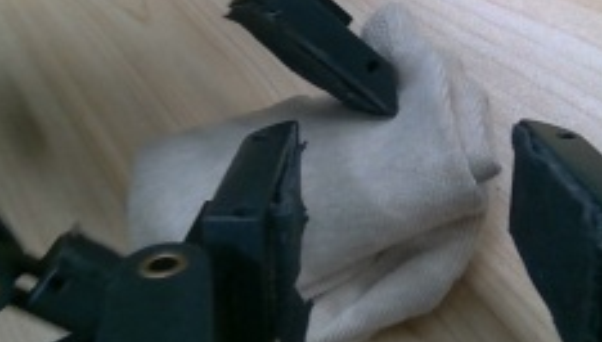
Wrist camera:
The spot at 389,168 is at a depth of 98 millimetres.
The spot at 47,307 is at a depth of 103 millimetres.
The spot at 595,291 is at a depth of 65 millimetres.
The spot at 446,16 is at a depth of 161 millimetres.
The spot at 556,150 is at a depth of 77 millimetres.
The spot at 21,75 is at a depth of 216 millimetres.
